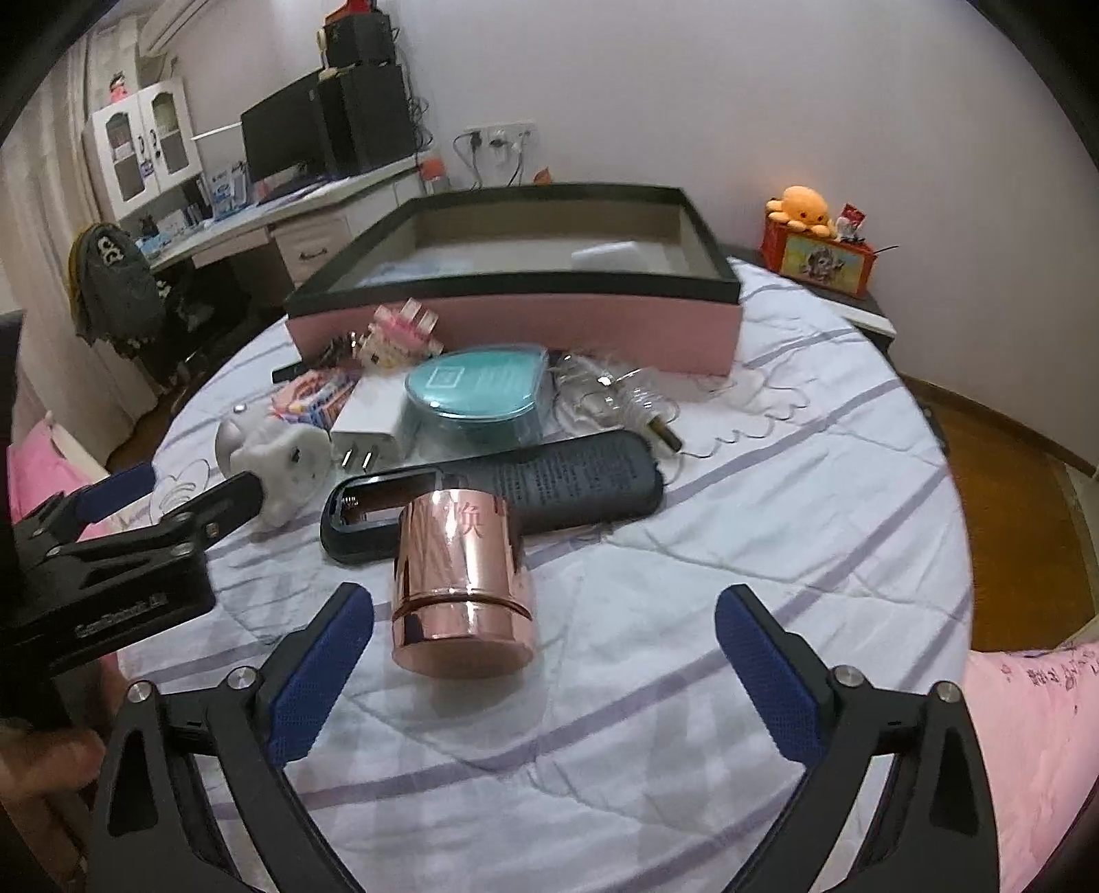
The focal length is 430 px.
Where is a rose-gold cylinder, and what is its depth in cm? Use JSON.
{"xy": [463, 612], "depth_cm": 11.2}
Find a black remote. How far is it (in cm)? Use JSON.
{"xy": [597, 479], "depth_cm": 17.4}
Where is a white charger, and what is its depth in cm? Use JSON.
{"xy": [376, 426], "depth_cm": 19.6}
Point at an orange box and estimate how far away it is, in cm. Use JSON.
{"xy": [833, 264], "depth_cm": 88.5}
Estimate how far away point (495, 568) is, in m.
0.125
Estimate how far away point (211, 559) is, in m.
0.167
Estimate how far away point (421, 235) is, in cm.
39.5
